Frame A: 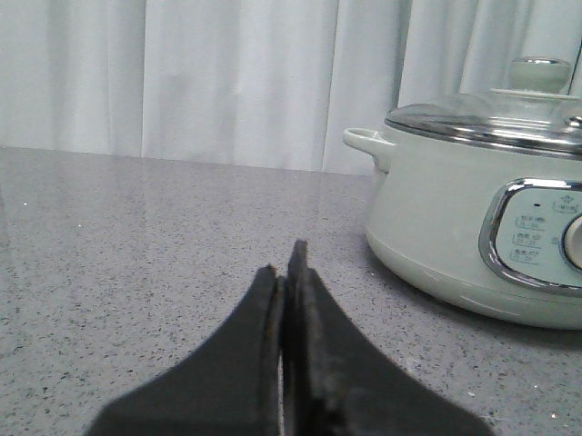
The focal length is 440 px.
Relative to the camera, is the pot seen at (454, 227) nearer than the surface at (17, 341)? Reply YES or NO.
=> NO
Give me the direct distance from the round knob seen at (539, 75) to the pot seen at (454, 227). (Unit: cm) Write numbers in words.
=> Fifteen centimetres
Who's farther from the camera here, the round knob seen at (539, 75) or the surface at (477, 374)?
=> The round knob seen at (539, 75)
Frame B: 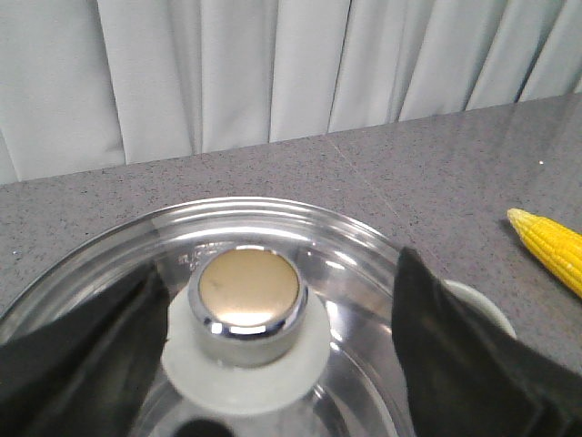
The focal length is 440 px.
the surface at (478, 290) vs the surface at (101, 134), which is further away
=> The surface at (101, 134)
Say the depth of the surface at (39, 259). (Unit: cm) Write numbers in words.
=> Forty-two centimetres
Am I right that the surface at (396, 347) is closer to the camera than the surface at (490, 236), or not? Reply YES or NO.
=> YES
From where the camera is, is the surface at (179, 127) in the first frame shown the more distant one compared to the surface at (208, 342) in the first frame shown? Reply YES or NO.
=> YES
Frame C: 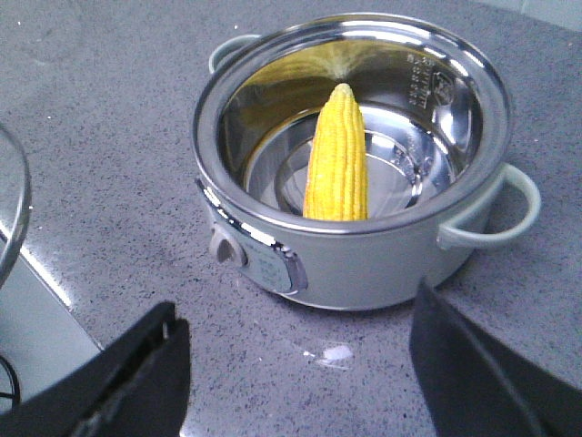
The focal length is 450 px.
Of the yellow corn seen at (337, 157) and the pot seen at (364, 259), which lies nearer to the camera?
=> The pot
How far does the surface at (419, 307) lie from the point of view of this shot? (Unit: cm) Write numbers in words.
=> Eleven centimetres
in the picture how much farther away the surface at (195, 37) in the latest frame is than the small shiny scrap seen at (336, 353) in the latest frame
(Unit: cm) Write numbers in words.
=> Thirty centimetres
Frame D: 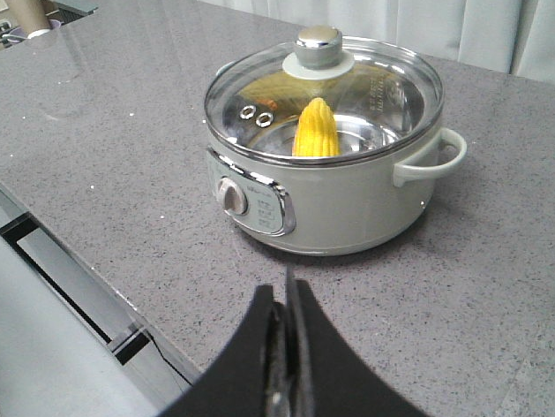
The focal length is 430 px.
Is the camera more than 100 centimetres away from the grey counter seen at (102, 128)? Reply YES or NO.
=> NO
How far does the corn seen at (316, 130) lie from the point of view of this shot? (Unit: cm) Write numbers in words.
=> Forty-seven centimetres
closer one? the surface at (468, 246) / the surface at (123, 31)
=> The surface at (468, 246)
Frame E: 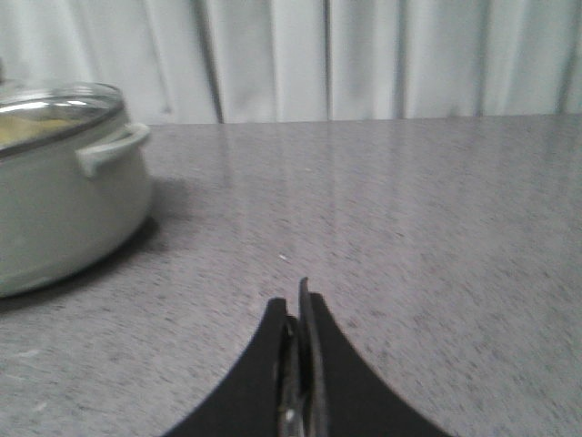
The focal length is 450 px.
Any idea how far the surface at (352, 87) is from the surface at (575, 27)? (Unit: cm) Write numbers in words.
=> Thirty-two centimetres
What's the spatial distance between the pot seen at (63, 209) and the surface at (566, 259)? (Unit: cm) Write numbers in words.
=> Forty-three centimetres
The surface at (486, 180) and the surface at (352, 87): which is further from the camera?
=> The surface at (352, 87)
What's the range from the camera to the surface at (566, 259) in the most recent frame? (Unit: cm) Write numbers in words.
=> Thirty-nine centimetres
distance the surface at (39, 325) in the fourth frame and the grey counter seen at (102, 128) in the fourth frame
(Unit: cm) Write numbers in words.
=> One hundred twelve centimetres
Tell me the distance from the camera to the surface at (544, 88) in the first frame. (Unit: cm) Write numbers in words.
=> Thirty-six centimetres
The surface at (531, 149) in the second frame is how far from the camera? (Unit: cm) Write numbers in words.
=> Sixty-seven centimetres
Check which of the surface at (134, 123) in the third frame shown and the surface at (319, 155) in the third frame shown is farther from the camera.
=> The surface at (134, 123) in the third frame shown
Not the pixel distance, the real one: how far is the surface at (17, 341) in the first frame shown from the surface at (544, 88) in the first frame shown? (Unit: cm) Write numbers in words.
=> Forty-two centimetres
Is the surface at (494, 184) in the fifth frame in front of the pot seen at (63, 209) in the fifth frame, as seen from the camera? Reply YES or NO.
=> NO
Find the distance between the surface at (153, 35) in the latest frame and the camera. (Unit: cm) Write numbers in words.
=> Seventy-four centimetres
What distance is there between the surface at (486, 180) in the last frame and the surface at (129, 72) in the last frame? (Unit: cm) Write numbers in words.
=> Sixty-one centimetres
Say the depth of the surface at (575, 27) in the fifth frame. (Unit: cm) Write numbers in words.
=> Sixty-four centimetres
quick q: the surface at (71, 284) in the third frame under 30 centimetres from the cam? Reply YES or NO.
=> NO
